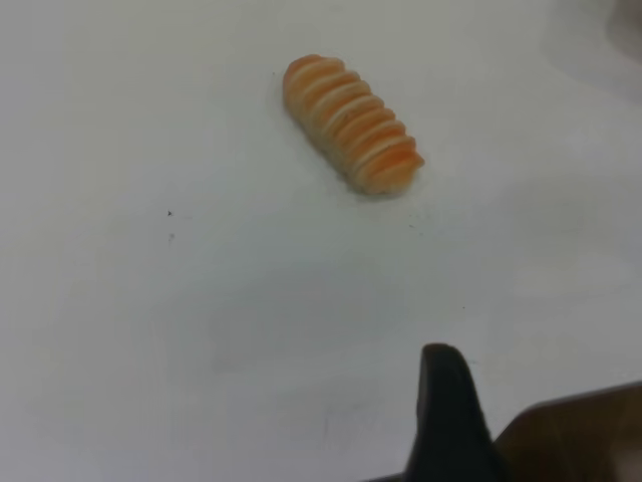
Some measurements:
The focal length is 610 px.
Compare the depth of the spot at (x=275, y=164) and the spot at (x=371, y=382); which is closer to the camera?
The spot at (x=371, y=382)

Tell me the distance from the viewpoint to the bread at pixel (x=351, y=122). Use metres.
Approximately 0.463 meters

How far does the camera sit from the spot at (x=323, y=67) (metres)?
Approximately 0.487 meters

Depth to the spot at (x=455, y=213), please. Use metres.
Approximately 0.484 meters

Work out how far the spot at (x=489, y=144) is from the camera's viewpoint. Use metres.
Approximately 0.517 meters

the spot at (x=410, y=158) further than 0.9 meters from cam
Nope

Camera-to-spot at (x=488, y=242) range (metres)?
Approximately 0.470 meters

